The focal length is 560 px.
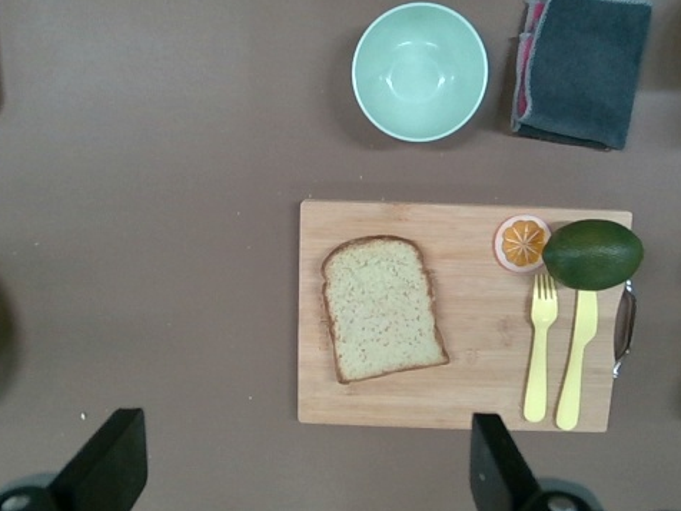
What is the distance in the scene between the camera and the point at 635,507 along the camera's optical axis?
621 mm

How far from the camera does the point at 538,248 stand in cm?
54.4

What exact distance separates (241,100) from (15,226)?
27.4cm

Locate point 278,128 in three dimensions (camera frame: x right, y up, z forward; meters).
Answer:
(-0.062, 0.127, 0.548)

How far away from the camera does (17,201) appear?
22.59 inches

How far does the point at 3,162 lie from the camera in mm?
566

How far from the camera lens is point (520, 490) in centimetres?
11.6

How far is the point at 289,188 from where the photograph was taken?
0.560 metres

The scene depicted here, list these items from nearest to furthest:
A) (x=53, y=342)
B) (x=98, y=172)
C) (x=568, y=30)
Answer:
(x=568, y=30), (x=98, y=172), (x=53, y=342)

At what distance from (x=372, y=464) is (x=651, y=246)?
14.77 inches

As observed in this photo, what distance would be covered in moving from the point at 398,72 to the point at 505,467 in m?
0.453

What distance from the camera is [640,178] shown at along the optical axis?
544mm

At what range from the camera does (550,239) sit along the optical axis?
52.4 cm

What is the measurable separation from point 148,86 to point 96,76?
53 mm

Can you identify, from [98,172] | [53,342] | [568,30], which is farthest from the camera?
[53,342]

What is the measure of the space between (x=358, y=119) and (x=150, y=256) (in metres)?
0.258

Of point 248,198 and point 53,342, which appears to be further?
point 53,342

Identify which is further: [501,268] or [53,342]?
[53,342]

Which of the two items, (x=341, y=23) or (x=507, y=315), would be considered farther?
(x=507, y=315)

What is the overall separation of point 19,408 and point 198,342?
21.9cm

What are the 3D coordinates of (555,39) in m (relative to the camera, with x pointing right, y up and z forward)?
(0.201, 0.201, 0.499)

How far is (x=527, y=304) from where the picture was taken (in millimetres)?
562

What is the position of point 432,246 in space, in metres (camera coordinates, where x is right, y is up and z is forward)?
(0.092, 0.009, 0.553)
